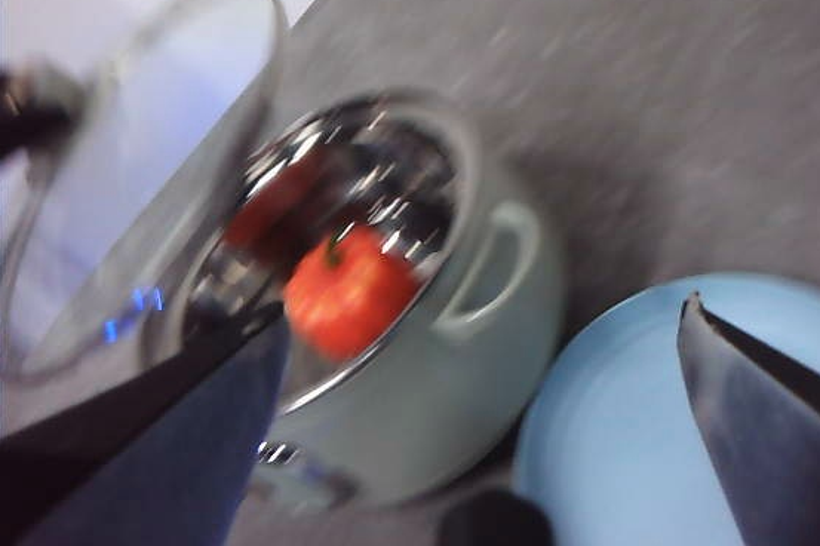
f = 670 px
How far forward of the tool tip is the blue plate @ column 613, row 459, along the tool axis?
a: 4.3 inches
b: 14.9 inches
c: 6.5 inches
d: 9.9 inches
Answer:
c
Sideways distance, fingertips to the blue plate?
a: right by 2.7 inches
b: left by 2.7 inches
Answer:
a
